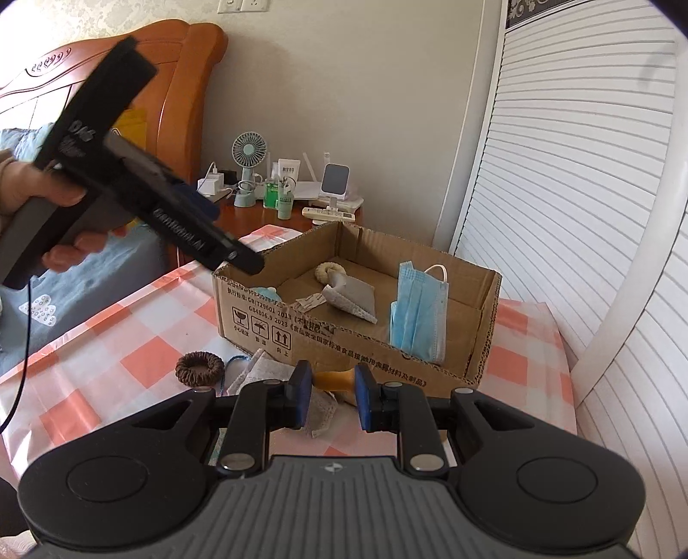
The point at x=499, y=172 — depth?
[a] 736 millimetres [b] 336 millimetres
a
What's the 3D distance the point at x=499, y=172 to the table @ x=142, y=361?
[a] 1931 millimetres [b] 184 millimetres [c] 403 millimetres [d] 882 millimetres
d
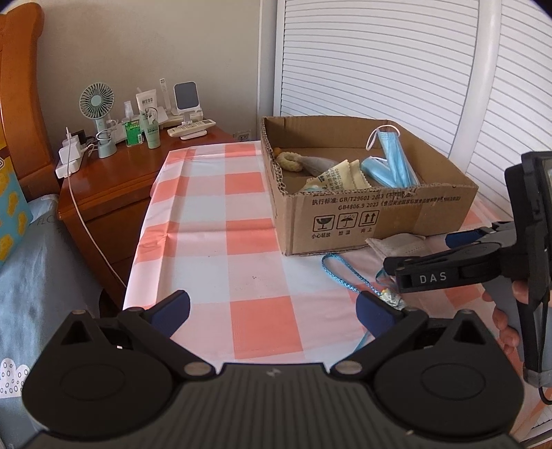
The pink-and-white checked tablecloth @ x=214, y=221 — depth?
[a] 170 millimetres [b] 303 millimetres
b
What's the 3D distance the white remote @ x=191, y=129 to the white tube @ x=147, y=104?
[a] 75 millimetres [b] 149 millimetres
b
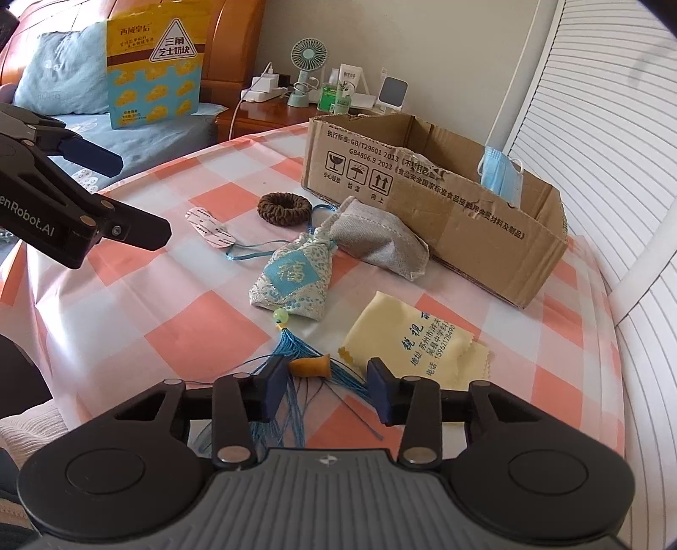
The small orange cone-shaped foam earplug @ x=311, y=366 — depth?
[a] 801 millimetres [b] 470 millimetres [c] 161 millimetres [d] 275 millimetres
c
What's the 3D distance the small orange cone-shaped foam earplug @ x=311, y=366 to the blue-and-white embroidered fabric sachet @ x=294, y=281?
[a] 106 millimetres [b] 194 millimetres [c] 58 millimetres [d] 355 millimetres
c
